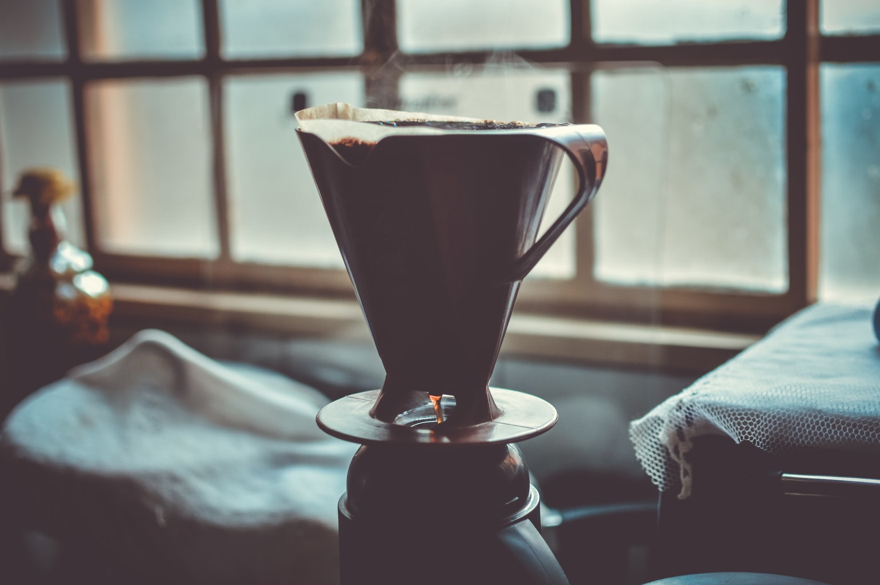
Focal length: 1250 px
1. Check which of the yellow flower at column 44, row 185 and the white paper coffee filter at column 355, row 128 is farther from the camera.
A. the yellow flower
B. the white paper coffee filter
A
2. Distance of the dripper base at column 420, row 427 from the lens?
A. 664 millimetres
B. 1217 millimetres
A
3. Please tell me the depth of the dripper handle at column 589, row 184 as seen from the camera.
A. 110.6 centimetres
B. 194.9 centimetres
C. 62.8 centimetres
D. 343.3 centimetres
C
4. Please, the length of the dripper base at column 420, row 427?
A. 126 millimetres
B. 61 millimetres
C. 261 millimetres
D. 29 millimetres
A
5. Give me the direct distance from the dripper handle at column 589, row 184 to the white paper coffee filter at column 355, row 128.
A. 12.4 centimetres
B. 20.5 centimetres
A
